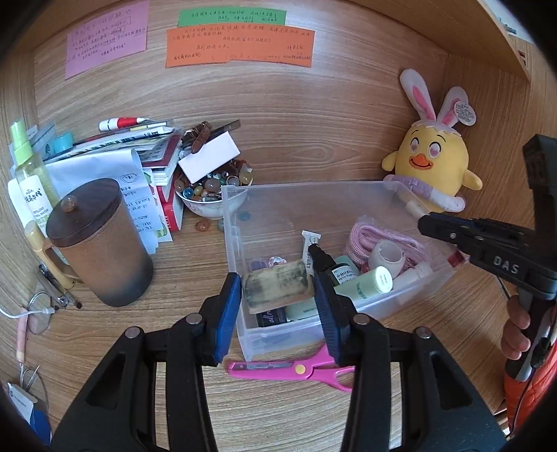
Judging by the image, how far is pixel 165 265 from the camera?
0.763 feet

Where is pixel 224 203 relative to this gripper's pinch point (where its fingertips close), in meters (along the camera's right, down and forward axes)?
(-0.052, -0.055, 0.071)

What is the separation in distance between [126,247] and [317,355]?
20.1 cm

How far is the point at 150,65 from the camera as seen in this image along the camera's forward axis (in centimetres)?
19.1

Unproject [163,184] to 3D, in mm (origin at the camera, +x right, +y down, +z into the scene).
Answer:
(-128, -45, 211)

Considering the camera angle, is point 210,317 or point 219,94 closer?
point 210,317

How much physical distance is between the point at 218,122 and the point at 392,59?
1.085ft

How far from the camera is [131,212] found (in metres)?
0.212

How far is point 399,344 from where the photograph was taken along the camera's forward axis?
0.063 metres

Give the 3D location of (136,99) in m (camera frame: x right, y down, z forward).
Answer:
(-0.203, -0.180, 0.216)

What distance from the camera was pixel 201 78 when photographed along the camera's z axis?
232 millimetres

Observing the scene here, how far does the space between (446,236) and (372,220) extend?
0.486ft

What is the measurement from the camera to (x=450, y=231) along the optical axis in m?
0.136

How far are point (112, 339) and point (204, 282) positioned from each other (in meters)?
0.130

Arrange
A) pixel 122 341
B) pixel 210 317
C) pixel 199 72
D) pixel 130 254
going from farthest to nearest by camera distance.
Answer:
1. pixel 199 72
2. pixel 130 254
3. pixel 210 317
4. pixel 122 341

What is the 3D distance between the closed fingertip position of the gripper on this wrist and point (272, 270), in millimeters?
11

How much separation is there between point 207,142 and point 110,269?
0.178 meters

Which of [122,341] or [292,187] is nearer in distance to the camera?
[122,341]

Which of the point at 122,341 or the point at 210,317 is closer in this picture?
the point at 122,341

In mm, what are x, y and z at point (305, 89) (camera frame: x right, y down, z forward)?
(42, -209, 281)

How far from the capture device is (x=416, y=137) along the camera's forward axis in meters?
0.306

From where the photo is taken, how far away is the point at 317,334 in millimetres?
157

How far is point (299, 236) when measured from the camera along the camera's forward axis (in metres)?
0.285

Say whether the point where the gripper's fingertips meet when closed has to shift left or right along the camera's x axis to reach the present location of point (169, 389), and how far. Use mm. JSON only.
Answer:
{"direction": "left", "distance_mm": 31}

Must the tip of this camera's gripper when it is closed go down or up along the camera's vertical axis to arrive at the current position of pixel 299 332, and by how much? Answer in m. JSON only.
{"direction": "down", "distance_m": 0.039}

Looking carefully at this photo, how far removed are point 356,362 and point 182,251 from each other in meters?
0.243

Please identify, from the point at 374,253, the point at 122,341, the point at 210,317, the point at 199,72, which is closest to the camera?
the point at 122,341
